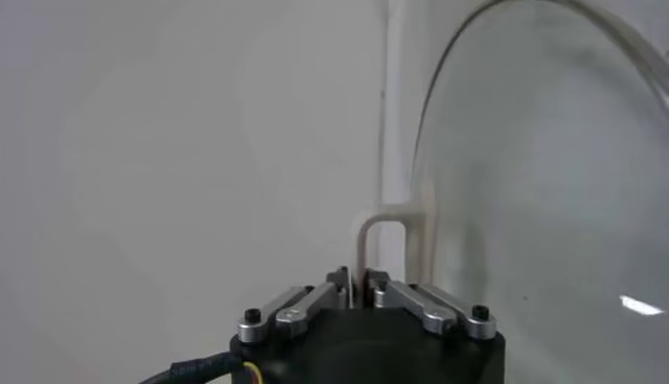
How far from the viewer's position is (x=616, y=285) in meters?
0.115

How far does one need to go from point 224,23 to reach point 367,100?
0.241 m

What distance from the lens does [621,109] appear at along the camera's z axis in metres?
0.113

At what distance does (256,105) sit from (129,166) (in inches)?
8.63

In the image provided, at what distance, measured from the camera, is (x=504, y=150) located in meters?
0.187

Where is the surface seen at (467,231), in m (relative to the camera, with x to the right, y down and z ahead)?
(0.088, 0.024, 0.232)

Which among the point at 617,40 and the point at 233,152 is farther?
the point at 233,152

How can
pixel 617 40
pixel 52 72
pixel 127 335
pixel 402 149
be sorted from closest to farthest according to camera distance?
pixel 617 40 → pixel 402 149 → pixel 52 72 → pixel 127 335

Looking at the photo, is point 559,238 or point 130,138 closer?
point 559,238

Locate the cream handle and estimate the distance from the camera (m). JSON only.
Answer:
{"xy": [386, 239], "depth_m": 0.513}

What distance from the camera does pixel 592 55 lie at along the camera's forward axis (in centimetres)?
12.5

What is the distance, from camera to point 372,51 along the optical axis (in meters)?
0.522

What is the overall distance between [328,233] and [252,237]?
0.406 ft

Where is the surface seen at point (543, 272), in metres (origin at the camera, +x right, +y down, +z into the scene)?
(0.092, 0.035, 0.152)

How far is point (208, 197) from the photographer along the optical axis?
54.3 cm

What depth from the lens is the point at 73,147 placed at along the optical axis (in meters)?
0.518

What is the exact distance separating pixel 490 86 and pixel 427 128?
11.7 centimetres

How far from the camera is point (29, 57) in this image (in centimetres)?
49.1
